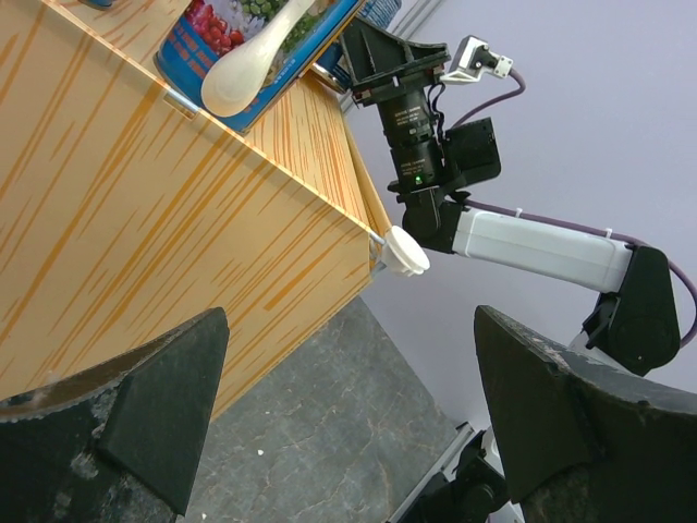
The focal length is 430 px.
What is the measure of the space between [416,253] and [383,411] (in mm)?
500

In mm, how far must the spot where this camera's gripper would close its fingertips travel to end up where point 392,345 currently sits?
762

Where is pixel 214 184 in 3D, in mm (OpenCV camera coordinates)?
(-75, -40, 224)

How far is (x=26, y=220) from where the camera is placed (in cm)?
22.0

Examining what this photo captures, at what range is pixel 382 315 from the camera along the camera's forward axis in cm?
96.8

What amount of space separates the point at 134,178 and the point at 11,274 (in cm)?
9.9

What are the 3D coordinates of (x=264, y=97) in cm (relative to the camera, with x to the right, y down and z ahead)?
(-5.0, -8.9, 23.0)

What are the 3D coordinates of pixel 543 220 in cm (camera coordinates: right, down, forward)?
(21.2, -4.5, 47.6)

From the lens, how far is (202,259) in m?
0.253

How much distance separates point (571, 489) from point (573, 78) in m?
0.881

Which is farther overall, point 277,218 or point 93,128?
point 277,218

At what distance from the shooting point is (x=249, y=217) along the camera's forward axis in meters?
0.240

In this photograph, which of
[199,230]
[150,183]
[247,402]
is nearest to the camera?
[150,183]

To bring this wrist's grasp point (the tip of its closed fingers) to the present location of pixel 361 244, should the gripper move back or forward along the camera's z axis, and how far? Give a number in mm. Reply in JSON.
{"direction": "forward", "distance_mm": 115}

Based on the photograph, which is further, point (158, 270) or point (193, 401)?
point (158, 270)

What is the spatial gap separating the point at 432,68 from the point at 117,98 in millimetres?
335

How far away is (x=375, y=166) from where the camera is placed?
0.987 metres

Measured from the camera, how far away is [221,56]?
0.685ft

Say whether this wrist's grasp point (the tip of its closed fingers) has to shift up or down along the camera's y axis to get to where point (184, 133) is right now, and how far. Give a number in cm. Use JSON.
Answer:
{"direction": "up", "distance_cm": 8.1}

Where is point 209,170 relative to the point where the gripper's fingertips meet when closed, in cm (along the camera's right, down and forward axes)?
(-7.3, -6.6, 7.0)

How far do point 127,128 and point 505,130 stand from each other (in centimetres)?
78.2

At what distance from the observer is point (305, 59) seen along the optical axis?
227mm

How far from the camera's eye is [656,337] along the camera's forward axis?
0.425 metres

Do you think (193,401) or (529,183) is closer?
(193,401)

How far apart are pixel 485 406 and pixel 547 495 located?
0.850 m

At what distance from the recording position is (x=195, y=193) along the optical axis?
0.740 ft

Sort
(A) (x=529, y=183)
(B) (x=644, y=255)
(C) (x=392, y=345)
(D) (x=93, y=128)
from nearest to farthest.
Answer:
(D) (x=93, y=128)
(B) (x=644, y=255)
(A) (x=529, y=183)
(C) (x=392, y=345)
